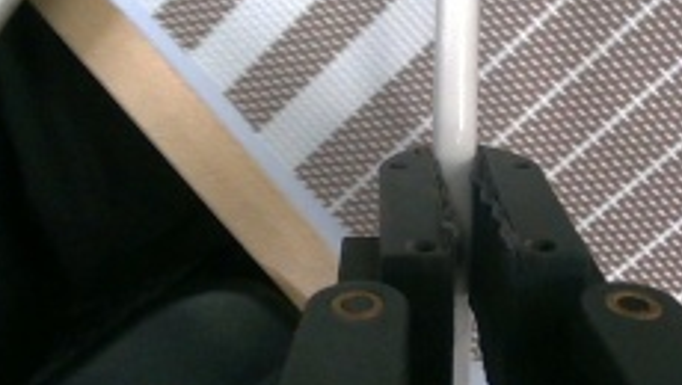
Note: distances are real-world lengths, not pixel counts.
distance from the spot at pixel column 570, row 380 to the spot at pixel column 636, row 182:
7 centimeters
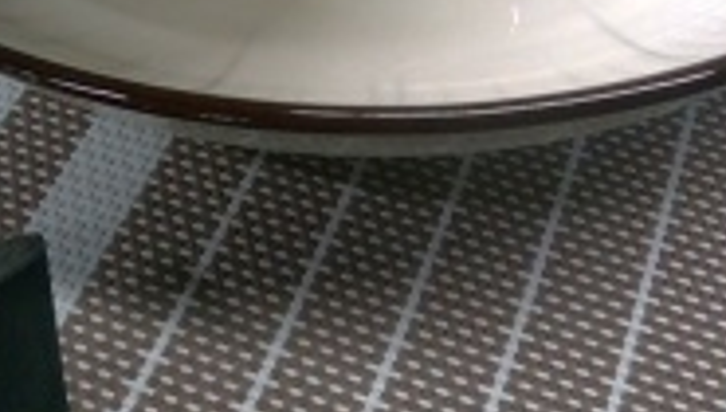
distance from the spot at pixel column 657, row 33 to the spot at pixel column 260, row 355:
6 centimeters
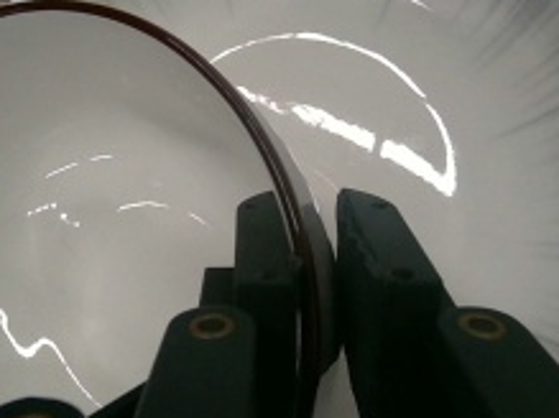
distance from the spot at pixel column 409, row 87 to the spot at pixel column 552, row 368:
10 centimeters
